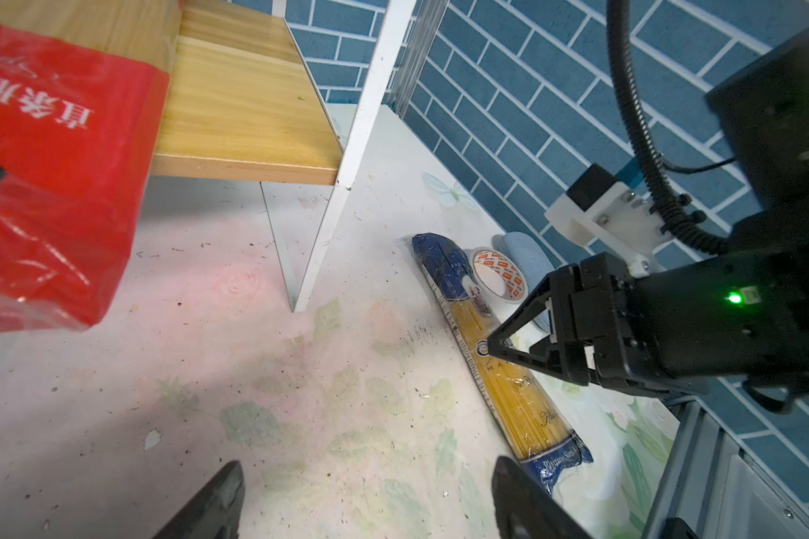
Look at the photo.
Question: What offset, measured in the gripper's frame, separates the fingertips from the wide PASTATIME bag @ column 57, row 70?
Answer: 115 millimeters left; 105 millimeters up; 72 millimeters forward.

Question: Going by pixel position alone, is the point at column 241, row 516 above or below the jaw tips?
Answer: Below.

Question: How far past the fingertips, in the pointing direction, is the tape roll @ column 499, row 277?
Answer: Roughly 327 millimeters.

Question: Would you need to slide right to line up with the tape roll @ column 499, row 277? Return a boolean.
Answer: True

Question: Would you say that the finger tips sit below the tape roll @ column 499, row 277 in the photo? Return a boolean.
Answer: True.

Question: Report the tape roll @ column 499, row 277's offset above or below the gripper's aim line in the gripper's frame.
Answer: 92 millimeters down.

